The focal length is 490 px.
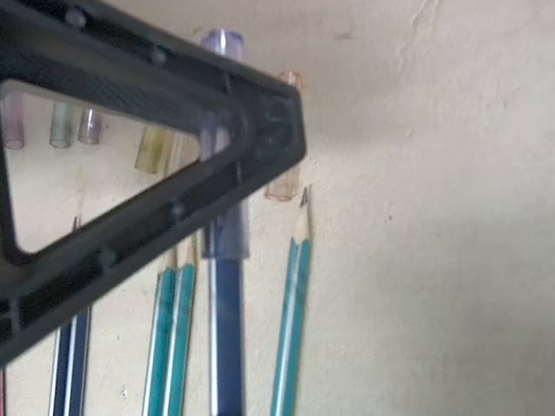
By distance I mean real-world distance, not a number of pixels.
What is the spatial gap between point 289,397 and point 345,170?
0.077 meters

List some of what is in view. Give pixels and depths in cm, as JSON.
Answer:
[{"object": "dark blue pencil", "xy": [227, 349], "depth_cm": 10.9}]

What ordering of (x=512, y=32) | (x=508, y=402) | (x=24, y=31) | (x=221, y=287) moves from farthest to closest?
(x=512, y=32)
(x=508, y=402)
(x=221, y=287)
(x=24, y=31)

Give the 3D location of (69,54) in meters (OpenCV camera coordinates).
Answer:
(-0.040, -0.027, 0.089)

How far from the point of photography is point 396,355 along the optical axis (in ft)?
0.534

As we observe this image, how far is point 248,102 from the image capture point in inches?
4.42

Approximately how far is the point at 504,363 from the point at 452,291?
0.023 m

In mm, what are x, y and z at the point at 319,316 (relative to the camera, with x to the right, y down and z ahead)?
(14, 35, 174)

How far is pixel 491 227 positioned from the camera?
0.529 feet

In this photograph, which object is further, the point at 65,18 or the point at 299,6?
the point at 299,6

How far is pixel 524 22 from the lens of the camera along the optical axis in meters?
0.170

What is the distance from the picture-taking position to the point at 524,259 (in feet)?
0.512

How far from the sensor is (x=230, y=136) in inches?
4.30

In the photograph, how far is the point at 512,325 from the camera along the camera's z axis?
0.503 feet

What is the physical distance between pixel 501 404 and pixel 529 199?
0.189 ft

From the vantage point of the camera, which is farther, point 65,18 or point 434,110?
point 434,110

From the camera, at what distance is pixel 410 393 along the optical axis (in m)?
0.159
